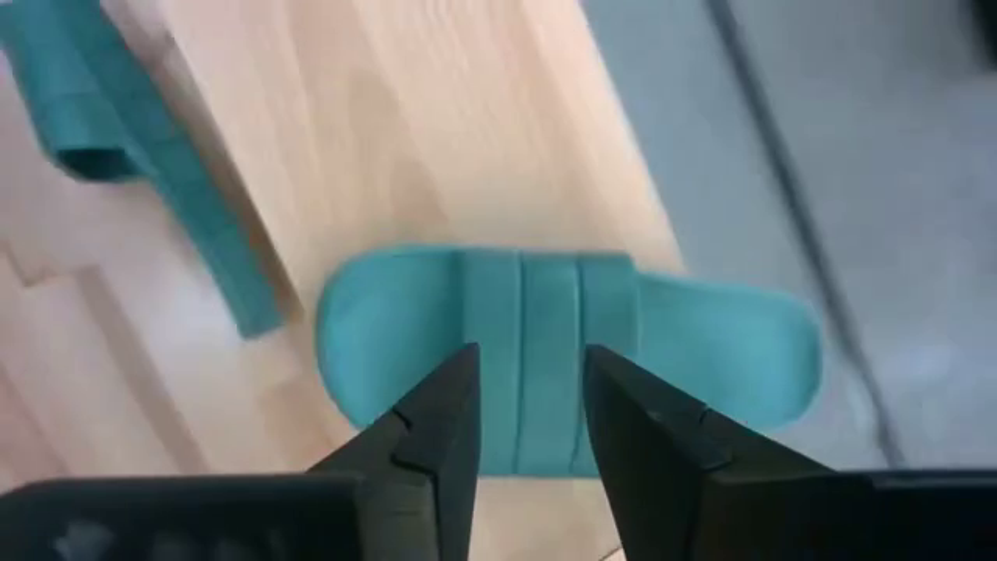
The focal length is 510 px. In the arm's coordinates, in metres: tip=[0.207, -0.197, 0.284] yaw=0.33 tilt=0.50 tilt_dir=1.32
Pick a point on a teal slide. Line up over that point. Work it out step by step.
Teal slide: pixel (416, 301)
Where the gripper would land: (446, 333)
Gap right in the image ≈ -0.012 m
Gap up in the image ≈ 0.014 m
Image right, in the arm's axes = (cos(yaw), sin(yaw)) = (cos(0.33), sin(0.33)) = (0.946, 0.324)
Image up, in the arm's axes = (-sin(yaw), cos(yaw)) = (-0.324, 0.946)
Move = gap right * image right + gap up * image up = -0.012 * (0.946, 0.324) + 0.014 * (-0.324, 0.946) = (-0.016, 0.009) m
Target = tip + move = (0.207, -0.197) + (-0.016, 0.009) = (0.191, -0.188) m
Length of the move = sqrt((-0.016)^2 + 0.009^2) = 0.018 m
Lined up already (within 0.02 m)? 0.018 < 0.02, so yes
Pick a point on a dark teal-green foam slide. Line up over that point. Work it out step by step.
Dark teal-green foam slide: pixel (112, 137)
Where the gripper would land: (446, 333)
Gap right in the image ≈ -0.155 m
Gap up in the image ≈ 0.096 m
Image right, in the arm's axes = (cos(yaw), sin(yaw)) = (cos(0.33), sin(0.33)) = (0.946, 0.324)
Image up, in the arm's axes = (-sin(yaw), cos(yaw)) = (-0.324, 0.946)
Move = gap right * image right + gap up * image up = -0.155 * (0.946, 0.324) + 0.096 * (-0.324, 0.946) = (-0.178, 0.041) m
Target = tip + move = (0.207, -0.197) + (-0.178, 0.041) = (0.029, -0.156) m
Length of the move = sqrt((-0.178)^2 + 0.041^2) = 0.183 m
Lined up already (within 0.02 m)? 0.183 >= 0.02, so no
